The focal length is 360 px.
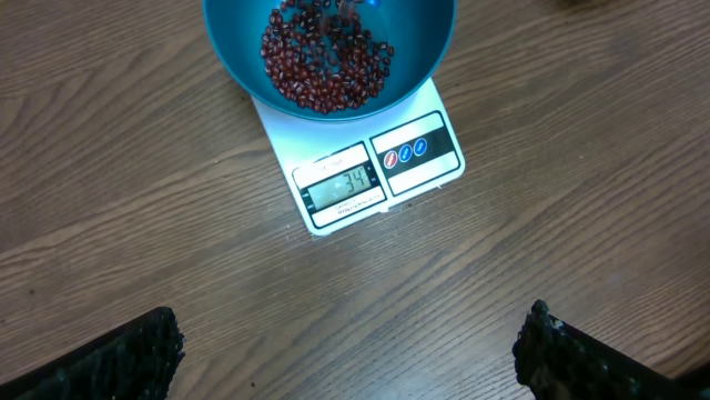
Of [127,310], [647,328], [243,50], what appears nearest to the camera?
[243,50]

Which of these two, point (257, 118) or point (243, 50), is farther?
point (257, 118)

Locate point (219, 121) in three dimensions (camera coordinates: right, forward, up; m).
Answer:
(-0.125, 0.328, 0.072)

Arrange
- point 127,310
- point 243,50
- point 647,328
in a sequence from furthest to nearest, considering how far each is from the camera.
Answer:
point 647,328 > point 127,310 > point 243,50

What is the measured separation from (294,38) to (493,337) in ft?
1.038

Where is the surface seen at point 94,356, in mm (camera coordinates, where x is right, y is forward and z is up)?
(-49, 67, -29)

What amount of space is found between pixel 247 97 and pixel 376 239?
0.176 meters

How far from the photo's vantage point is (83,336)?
12.22 inches

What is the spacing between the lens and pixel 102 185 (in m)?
0.319

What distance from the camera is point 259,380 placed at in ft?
1.041

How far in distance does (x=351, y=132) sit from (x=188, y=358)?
0.800 ft

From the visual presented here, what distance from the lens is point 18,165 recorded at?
0.316 m

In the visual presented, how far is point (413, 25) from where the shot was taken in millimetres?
293

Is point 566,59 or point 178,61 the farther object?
point 566,59

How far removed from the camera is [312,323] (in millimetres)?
323

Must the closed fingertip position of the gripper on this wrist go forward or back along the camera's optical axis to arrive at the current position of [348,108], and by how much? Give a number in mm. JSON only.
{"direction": "forward", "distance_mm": 199}

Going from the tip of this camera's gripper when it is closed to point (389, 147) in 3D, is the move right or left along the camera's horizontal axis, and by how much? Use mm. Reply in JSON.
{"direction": "right", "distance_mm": 30}

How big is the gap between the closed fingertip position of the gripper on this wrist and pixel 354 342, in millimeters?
247

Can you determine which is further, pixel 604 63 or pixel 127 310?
pixel 604 63

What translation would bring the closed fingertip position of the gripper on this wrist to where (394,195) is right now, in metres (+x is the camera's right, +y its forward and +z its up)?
(0.034, 0.223, 0.039)

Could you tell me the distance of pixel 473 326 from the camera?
1.086 ft

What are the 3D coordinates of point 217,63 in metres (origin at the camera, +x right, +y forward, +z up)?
(-0.128, 0.331, 0.126)

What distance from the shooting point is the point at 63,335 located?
0.310 metres

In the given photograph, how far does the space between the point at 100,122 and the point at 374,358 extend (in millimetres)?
326

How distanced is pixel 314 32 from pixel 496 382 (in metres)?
0.350

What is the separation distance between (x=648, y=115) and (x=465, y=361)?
30.0 centimetres

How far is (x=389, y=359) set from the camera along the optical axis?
32.5 cm
